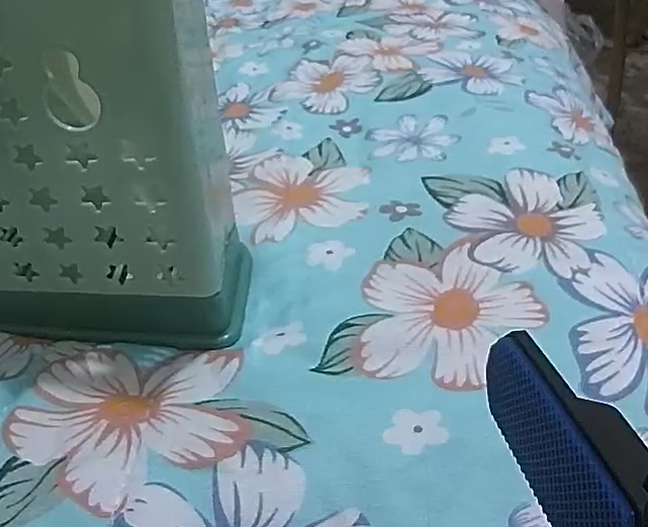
From this vantage point, how far off is the point at (473, 512)? A rough figure will do.
~16 cm
I'm wondering how far the point at (478, 513) is from the point at (492, 254). A rough figure will do.
~11 cm
From where this photo was taken, how far away is the point at (136, 35)? A rough figure will do.
~14 cm
Which one is farther, camera-wise: the point at (478, 513) or the point at (555, 16)?
the point at (555, 16)
How much is the distance from the point at (379, 372) to the point at (473, 512)? A rough figure will do.
~6 cm
Say which is nearer to the lens: the point at (379, 372) or the point at (492, 254).
the point at (379, 372)
